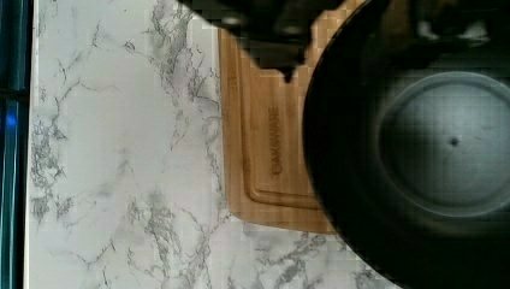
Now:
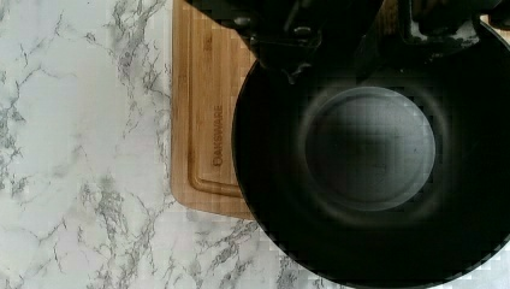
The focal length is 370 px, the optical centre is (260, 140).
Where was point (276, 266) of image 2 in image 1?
[349, 285]
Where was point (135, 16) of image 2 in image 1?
[175, 19]
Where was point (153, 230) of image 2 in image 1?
[208, 248]
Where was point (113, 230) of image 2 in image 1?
[165, 250]
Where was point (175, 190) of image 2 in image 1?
[230, 203]
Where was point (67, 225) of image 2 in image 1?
[116, 247]
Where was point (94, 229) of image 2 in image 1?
[145, 250]
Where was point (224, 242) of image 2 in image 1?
[288, 259]
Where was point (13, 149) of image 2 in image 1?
[56, 169]
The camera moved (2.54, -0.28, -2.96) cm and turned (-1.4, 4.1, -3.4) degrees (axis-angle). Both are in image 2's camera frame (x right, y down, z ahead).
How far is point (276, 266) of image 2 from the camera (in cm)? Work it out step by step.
Same point in image 1: (349, 285)
Lens distortion: small
Without the rotation = (349, 285) rotated by (1.4, -4.1, 3.4) degrees = (313, 277)
Disparity in x = 313 - 276 = 37 px
Pixels from centre = 313 - 260 = 53 px
Depth = (focal length * move right - pixels from centre * move ahead) / disparity = (370 * 2.54 - 53 * (-2.96)) / 37 = (939.8 - (-156.88)) / 37 = 1096.68 / 37 = 29.6 cm
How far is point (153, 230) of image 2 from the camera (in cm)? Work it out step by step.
Same point in image 1: (208, 248)
Lens distortion: small
Without the rotation = (208, 248) rotated by (1.4, -4.1, 3.4) degrees = (175, 236)
Disparity in x = 175 - 153 = 22 px
Pixels from centre = 175 - 260 = -85 px
Depth = (focal length * move right - pixels from centre * move ahead) / disparity = (370 * 2.54 - (-85) * (-2.96)) / 22 = (939.8 - 251.6) / 22 = 688.2 / 22 = 31.3 cm
